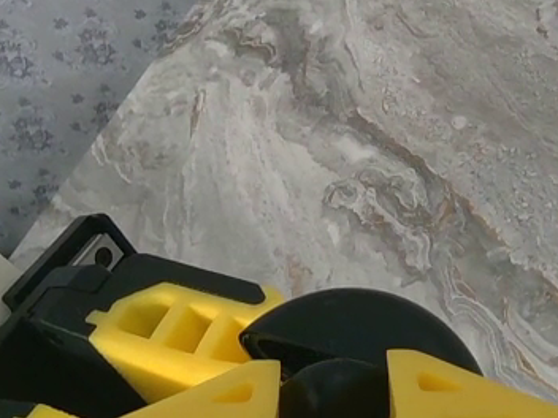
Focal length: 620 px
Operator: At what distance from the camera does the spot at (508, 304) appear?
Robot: ~35 centimeters
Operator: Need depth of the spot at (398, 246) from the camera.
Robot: ~40 centimeters
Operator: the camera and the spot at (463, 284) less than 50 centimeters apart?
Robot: Yep
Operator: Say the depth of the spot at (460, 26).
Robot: ~43 centimeters
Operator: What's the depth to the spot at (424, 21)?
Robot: ~45 centimeters
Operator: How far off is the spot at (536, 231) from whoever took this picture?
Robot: ~35 centimeters
